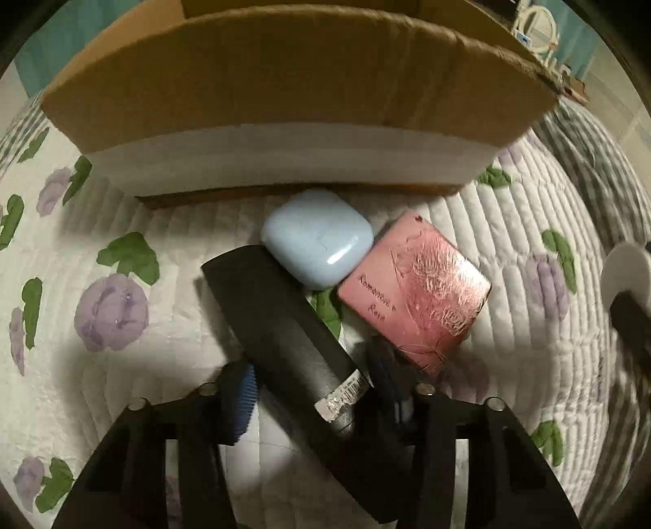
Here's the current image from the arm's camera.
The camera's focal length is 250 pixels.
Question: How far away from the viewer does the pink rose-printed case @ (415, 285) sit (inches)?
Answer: 4.8

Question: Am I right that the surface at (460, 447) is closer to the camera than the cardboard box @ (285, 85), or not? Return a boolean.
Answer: False

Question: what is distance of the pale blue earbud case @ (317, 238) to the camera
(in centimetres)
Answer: 11.7

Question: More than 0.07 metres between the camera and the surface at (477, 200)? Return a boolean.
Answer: True

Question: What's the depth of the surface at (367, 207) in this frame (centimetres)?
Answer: 14.1

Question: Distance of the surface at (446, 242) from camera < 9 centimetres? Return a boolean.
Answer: False

